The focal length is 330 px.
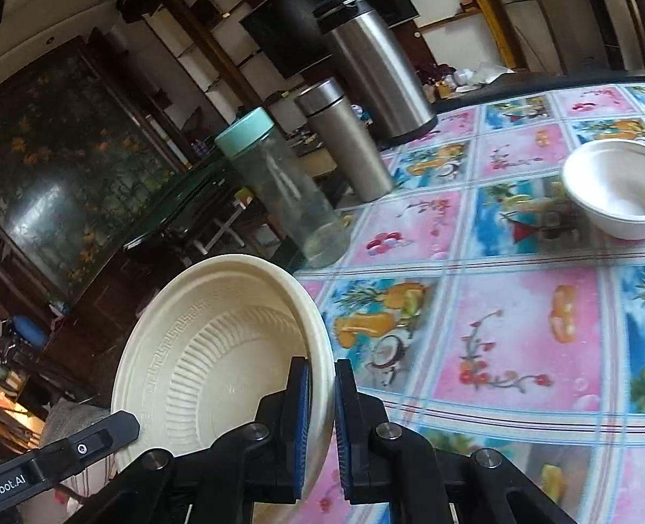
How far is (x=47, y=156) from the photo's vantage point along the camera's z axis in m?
2.07

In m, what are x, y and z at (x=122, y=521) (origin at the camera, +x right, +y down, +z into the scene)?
(-0.044, 0.056, 0.045)

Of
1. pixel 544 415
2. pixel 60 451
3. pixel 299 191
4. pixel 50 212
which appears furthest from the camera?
pixel 50 212

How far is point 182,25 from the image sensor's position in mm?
2265

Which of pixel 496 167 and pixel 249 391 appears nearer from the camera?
pixel 249 391

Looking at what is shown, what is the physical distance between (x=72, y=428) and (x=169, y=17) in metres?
3.31

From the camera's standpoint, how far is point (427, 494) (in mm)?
53

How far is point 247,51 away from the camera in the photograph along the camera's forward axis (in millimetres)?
2432

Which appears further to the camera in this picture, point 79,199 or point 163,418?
point 79,199

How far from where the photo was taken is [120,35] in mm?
2552

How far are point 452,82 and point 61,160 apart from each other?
10.690 ft

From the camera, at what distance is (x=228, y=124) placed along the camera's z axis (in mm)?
3033

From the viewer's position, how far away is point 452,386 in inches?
8.44

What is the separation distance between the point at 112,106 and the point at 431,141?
11.158 feet

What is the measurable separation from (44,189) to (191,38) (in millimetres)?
1905

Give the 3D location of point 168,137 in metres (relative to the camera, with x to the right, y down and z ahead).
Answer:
(-1.647, -1.366, 3.101)

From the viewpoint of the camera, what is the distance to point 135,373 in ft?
0.54

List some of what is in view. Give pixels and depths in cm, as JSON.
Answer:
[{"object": "fruit-print tablecloth", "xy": [522, 332], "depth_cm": 21.0}]
